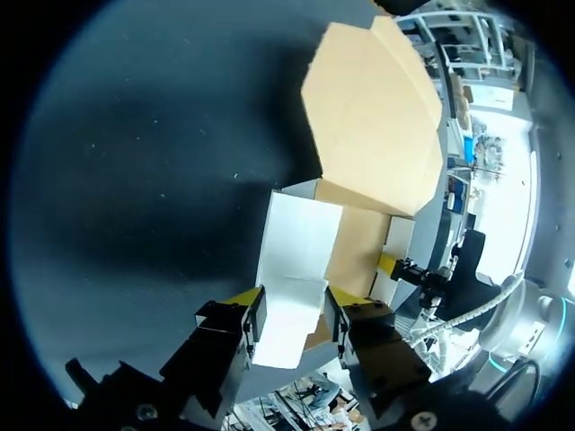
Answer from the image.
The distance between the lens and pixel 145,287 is 9.6 cm.
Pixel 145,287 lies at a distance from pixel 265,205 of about 11.0 cm.
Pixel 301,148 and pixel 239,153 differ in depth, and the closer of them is pixel 239,153.
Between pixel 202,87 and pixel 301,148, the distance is 9.0 cm.
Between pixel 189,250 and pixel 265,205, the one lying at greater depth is pixel 265,205.
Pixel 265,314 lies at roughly 10.7 cm from the camera.
